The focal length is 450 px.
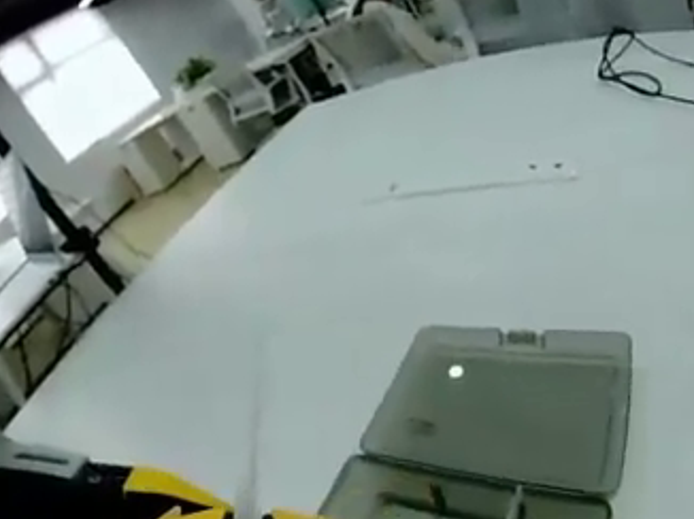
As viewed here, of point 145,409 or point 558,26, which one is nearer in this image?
point 145,409

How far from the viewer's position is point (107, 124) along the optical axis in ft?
15.329

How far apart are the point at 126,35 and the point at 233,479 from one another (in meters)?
6.167

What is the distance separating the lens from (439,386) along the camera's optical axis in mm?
293

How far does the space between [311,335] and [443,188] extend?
0.849ft

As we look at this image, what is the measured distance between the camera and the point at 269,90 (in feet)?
11.113

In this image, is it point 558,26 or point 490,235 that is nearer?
point 490,235

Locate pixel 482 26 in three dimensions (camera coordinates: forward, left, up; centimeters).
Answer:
(156.4, -57.2, 91.6)

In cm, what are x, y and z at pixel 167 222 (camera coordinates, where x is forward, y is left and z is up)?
(360.8, 150.8, 34.0)

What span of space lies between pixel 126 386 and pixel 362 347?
314mm

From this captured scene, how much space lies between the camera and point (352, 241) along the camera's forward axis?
1.784 feet

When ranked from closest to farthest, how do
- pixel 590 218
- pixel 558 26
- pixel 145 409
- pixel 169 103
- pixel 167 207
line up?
pixel 590 218, pixel 145 409, pixel 558 26, pixel 167 207, pixel 169 103

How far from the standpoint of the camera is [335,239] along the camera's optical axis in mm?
567

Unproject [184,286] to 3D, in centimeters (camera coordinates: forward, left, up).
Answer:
(65.3, 24.6, -3.8)

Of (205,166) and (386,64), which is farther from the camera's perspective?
(205,166)

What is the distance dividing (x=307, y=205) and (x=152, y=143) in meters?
4.450

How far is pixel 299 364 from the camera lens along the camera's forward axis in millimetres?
406

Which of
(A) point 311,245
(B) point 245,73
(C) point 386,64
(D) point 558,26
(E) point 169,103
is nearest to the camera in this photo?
(A) point 311,245

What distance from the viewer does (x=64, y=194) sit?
423.5 cm

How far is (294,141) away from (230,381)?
702mm

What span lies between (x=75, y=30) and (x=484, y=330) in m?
6.006

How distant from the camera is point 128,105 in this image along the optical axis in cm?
489.0

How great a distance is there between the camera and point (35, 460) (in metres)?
0.138
